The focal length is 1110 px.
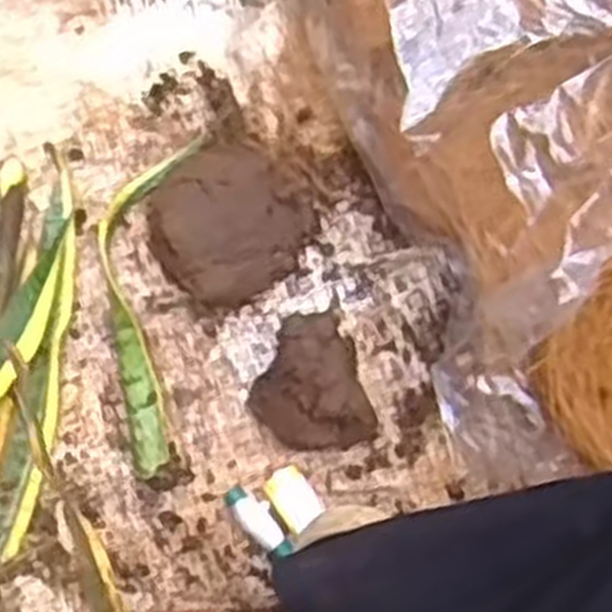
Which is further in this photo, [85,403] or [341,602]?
[85,403]

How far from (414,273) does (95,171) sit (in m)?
0.237

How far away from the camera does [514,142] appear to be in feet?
2.184

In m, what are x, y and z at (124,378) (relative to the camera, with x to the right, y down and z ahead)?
(-0.120, 0.048, 0.727)

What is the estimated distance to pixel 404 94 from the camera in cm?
73.2

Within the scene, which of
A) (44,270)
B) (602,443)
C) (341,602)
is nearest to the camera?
(341,602)

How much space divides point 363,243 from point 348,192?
39 mm

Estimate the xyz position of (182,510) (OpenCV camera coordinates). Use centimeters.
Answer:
(-8.0, 13.2, 70.8)

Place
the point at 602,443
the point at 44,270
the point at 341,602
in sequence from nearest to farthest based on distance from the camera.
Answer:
the point at 341,602
the point at 602,443
the point at 44,270

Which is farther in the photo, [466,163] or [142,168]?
[142,168]

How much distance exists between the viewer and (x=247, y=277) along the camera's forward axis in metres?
0.748

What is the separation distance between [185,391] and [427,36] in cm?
27.7

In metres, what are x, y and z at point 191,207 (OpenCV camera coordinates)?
(-0.076, -0.065, 0.737)

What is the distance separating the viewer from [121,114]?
2.658ft

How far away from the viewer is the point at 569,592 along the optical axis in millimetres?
525

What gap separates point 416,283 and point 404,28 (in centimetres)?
17.0

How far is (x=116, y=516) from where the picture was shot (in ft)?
2.284

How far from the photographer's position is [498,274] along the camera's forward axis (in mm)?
710

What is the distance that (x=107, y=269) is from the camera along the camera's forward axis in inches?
29.75

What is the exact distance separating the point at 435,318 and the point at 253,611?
23.5cm

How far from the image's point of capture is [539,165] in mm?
664

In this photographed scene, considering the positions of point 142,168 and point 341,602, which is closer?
point 341,602

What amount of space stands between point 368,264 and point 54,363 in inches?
8.99
